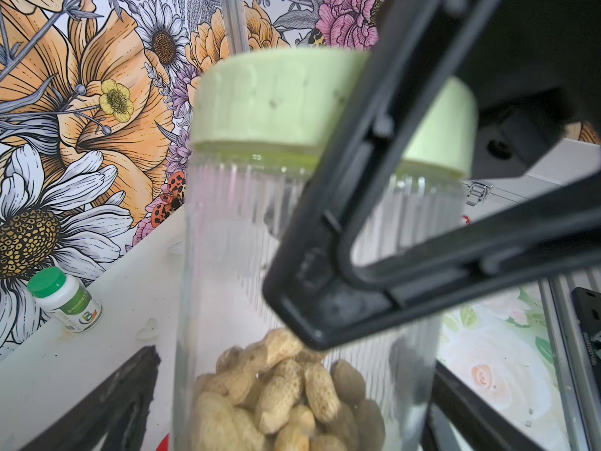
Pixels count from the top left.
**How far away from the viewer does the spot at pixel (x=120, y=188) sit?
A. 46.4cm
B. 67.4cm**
A.

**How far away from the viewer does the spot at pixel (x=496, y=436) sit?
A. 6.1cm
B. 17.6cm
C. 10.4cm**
A.

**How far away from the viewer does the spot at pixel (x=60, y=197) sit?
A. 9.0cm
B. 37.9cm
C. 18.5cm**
B.

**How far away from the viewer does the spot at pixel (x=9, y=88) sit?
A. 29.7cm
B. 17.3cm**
A.

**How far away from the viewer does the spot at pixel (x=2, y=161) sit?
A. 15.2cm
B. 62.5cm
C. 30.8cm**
C.

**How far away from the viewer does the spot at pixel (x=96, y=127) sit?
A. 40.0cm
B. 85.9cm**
A.

